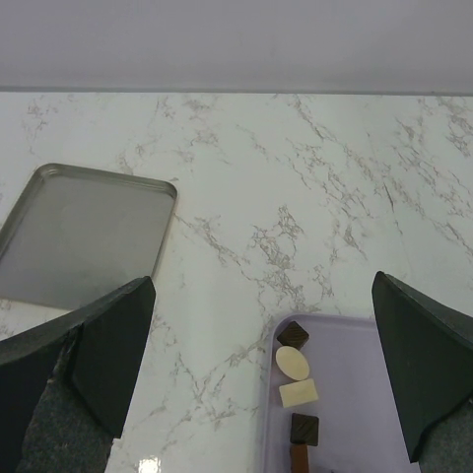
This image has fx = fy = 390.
If the two vertical halves of the frame changed places, would the part of the lilac tray at (362, 440) be found to the right of the centre line? Return JSON.
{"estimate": "no"}
Which half of the picture would contain the grey metal tray at (84, 232), right or left, after a flip that keeps the top and bottom edges where they are? Return JSON.
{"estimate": "right"}
